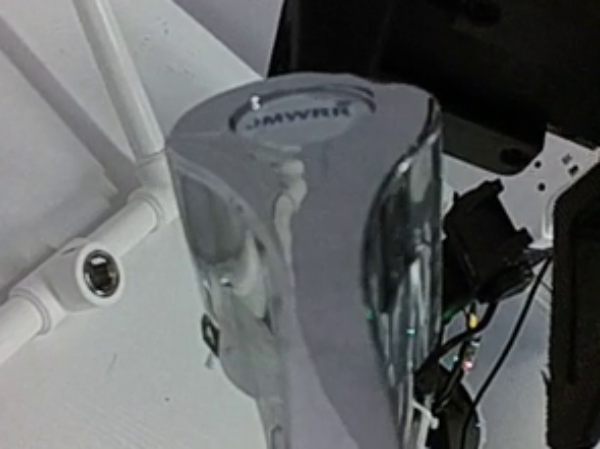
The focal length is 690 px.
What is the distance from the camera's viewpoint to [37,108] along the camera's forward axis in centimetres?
49.2

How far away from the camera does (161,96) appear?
23.44 inches

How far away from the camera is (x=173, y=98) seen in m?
0.603

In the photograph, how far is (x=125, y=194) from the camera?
1.652 ft

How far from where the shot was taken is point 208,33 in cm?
69.4

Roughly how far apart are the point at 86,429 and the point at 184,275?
0.148 m

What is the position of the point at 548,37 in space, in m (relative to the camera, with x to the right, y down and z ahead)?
(0.051, -0.038, 0.133)

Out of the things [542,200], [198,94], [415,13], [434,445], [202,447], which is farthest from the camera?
[198,94]

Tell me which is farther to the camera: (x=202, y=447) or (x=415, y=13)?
(x=202, y=447)

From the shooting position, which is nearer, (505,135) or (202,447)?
(505,135)

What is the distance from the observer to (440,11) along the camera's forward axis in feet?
0.473

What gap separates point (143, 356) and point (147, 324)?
2.5 cm

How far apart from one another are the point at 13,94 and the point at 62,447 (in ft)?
0.869

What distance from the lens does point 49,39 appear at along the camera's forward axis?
0.537 meters

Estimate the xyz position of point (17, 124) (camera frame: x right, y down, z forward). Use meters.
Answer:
(-0.205, -0.070, 0.471)

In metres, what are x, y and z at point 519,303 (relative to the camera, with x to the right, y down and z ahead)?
(0.253, 0.093, 0.771)

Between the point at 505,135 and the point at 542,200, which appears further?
the point at 542,200

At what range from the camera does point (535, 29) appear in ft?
0.433

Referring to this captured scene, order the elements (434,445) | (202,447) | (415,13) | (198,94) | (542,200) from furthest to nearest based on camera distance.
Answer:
1. (198,94)
2. (434,445)
3. (542,200)
4. (202,447)
5. (415,13)

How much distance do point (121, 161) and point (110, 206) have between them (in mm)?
45

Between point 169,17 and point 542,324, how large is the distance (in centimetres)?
54.7

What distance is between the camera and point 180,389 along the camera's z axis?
0.443m

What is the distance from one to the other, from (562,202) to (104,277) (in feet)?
0.946
